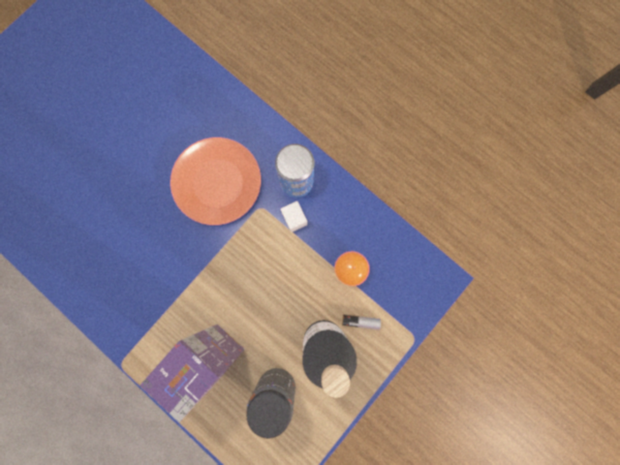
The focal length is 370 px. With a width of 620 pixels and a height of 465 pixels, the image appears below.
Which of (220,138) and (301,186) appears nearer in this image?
(301,186)

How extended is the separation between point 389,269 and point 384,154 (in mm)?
958

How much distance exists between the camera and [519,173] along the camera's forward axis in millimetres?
1563

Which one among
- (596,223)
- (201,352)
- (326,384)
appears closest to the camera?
(326,384)

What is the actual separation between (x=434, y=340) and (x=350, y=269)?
982mm

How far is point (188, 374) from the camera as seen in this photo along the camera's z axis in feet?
1.581

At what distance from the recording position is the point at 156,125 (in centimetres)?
75.3

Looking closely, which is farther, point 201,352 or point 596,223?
point 596,223

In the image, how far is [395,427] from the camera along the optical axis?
4.660ft

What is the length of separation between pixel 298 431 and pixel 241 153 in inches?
20.96

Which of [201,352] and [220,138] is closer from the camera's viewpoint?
[201,352]

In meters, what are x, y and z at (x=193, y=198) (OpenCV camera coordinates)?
(-0.229, -0.067, 0.725)

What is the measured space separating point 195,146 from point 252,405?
1.577 feet

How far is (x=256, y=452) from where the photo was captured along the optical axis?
66.7 cm

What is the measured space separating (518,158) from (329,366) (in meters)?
1.519

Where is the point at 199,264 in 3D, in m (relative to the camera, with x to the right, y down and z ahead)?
(-0.214, 0.063, 0.715)

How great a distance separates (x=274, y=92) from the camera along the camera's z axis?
1606 mm

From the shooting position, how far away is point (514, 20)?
166.1 centimetres

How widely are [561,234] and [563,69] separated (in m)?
0.740

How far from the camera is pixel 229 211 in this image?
0.718 m

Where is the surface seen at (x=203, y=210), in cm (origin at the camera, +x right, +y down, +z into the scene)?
(-20.6, -4.2, 71.9)

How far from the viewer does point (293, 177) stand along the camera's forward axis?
0.614 meters

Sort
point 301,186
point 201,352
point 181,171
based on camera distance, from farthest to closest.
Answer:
point 181,171 > point 301,186 > point 201,352
